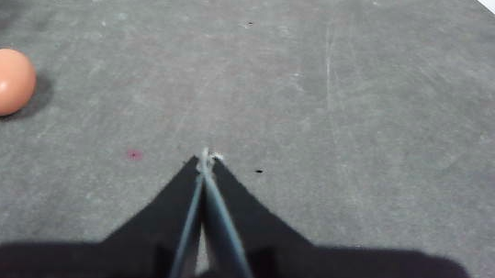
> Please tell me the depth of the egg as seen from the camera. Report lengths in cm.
Approximately 28.7 cm.
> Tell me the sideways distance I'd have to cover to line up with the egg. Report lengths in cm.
Probably 14.2 cm left.
